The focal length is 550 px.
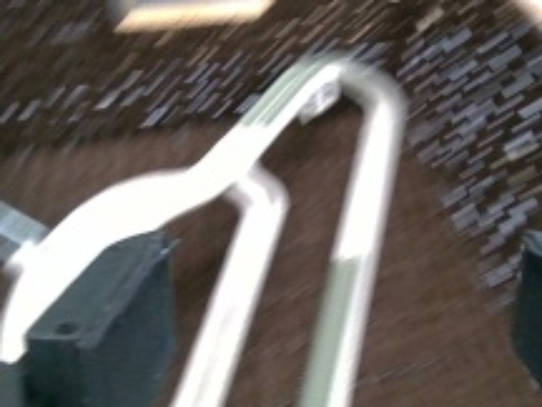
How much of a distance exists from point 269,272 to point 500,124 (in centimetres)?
13.3

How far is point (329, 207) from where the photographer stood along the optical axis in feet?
0.990

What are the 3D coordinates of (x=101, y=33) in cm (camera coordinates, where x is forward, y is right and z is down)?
(28.0, -8.4, -8.4)

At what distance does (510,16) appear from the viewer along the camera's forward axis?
242 mm

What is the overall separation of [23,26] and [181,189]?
12.3 centimetres

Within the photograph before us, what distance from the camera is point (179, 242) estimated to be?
28.2 centimetres

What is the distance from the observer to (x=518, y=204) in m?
0.251

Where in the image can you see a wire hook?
[259, 204]

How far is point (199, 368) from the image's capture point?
9.47 inches

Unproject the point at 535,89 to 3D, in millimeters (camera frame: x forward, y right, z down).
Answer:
(232, 114, -49)

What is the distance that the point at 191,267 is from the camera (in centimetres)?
27.3

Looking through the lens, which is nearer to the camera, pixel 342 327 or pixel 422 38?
pixel 342 327

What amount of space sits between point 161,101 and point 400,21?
0.146m

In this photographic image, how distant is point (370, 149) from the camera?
0.328 meters

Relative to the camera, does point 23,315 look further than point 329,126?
No

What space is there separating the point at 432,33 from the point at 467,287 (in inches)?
5.46

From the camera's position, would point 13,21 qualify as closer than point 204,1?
Yes

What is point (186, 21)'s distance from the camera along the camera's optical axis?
28.9cm
